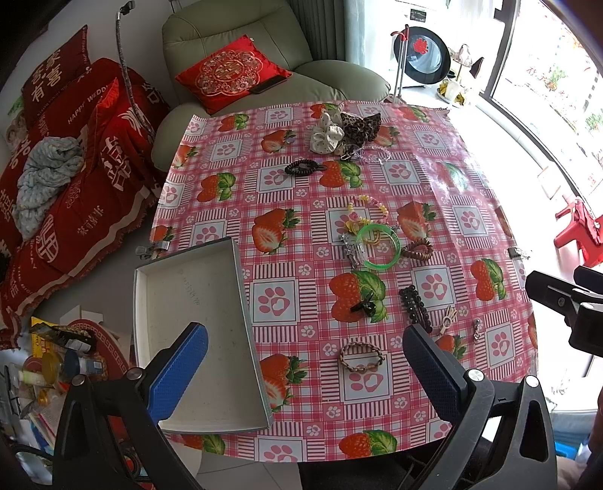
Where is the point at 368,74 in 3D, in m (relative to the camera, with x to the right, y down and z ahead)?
(0.272, -0.775, 0.731)

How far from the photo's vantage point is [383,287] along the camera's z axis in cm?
34.2

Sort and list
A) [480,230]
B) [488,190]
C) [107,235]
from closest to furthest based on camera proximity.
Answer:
[480,230], [488,190], [107,235]

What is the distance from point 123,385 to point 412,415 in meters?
0.354

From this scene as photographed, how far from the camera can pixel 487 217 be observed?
14.79 inches

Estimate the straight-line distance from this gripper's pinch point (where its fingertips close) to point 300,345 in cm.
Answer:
20.9

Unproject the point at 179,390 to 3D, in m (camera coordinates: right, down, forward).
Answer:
(-0.054, 0.058, 0.079)

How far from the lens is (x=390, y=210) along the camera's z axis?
15.65 inches

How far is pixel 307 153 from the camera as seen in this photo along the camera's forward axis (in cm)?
46.9

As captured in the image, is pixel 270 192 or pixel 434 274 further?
pixel 270 192

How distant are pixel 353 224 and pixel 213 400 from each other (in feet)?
1.193

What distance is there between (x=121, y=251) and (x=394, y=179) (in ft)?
4.576

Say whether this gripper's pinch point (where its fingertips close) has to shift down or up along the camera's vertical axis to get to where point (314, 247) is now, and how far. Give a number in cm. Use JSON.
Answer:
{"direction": "up", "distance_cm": 5.1}

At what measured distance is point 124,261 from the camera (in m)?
1.023

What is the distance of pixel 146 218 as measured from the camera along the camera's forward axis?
1102 mm

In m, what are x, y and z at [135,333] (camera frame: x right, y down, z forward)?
(-0.288, 0.130, 0.305)

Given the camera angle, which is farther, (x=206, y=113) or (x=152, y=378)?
(x=206, y=113)

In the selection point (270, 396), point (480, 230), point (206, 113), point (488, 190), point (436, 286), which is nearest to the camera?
point (270, 396)

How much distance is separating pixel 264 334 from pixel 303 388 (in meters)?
0.099

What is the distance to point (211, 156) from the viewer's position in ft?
1.639

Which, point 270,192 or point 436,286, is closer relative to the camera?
point 436,286

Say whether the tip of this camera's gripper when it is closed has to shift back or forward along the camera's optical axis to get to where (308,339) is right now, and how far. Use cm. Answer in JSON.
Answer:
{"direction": "forward", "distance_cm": 19.0}

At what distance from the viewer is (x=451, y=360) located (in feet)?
0.241

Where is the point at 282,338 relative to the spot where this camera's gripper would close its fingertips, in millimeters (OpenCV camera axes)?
(-31, 83, 194)

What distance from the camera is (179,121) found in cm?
71.5

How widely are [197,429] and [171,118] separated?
1.047m

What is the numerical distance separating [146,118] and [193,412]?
1.173 m
